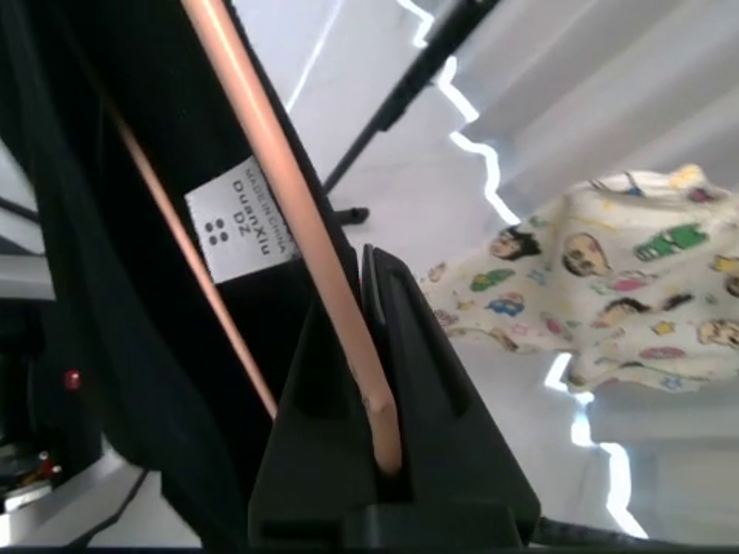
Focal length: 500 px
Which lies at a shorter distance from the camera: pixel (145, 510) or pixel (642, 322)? pixel (642, 322)
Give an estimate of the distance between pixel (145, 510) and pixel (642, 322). 0.749 meters
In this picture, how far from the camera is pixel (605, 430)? 1.350 meters
